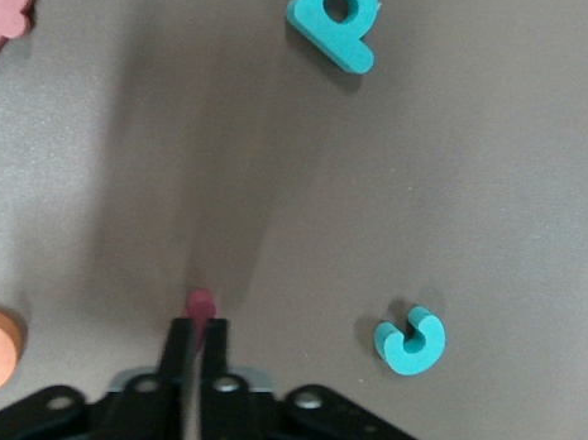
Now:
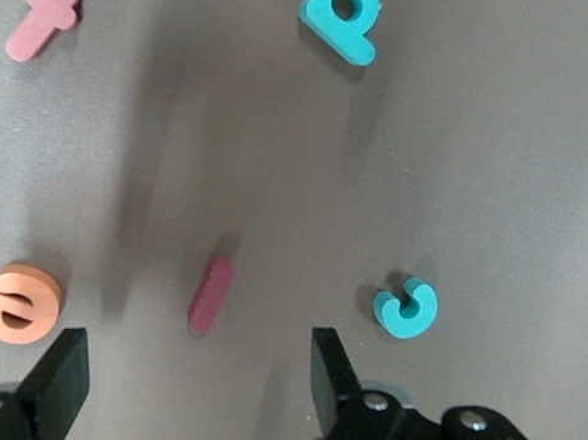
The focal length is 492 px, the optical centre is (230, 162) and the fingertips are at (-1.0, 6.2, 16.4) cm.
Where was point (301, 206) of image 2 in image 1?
[293, 231]
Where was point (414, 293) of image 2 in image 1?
[419, 325]
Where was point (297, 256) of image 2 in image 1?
[289, 286]
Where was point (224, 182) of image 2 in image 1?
[205, 207]
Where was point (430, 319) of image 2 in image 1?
[438, 352]
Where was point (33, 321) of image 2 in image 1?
out of view
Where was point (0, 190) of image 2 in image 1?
out of view
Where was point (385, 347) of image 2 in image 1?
[387, 384]
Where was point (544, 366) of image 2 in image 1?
[562, 397]
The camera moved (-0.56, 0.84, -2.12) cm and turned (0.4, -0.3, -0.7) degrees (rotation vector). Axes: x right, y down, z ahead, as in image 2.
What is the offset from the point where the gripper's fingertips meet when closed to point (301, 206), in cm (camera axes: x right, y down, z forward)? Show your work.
Same point in image 1: (293, 231)
Lens distortion: small
With the camera's turn undone = (293, 231) rotated by (-0.4, 0.3, 0.7) degrees = (295, 235)
Shift in y = 235 - 206 = 29 px
Pixels from centre = 235 - 162 = 73 px
Depth = (focal length * move down - pixels from centre * move ahead) / shift = (492 * 0.84 - 73 * (-2.12)) / 29 = (413.28 - (-154.76)) / 29 = 568.04 / 29 = 19.6 cm
Right of the camera = (x - centre x) * depth / focal length = (301 - 230) * 19.6 / 492 = 2.8 cm
Down from the camera = (y - centre y) * depth / focal length = (206 - 162) * 19.6 / 492 = 1.8 cm
Offset = (right, down, depth) - fingertips = (2.8, 1.8, 19.6) - (-1.0, 6.2, 16.4) = (3.8, -4.4, 3.2) cm
Between the fingers? no
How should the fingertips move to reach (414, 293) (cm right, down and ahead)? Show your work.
Same point in image 1: (419, 325)
Lens distortion: small
With the camera's turn undone = (419, 325) rotated by (-0.4, 0.3, 0.7) degrees = (420, 331)
Shift in y = 331 - 293 = 38 px
Pixels from centre = 331 - 162 = 169 px
Depth = (focal length * move down - pixels from centre * move ahead) / shift = (492 * 0.84 - 169 * (-2.12)) / 38 = (413.28 - (-358.28)) / 38 = 771.56 / 38 = 20.3 cm
Right of the camera = (x - centre x) * depth / focal length = (414 - 230) * 20.3 / 492 = 7.6 cm
Down from the camera = (y - centre y) * depth / focal length = (293 - 162) * 20.3 / 492 = 5.4 cm
Offset = (right, down, depth) - fingertips = (7.6, 5.4, 20.3) - (-1.0, 6.2, 16.4) = (8.6, -0.8, 3.9) cm
Between the fingers? no
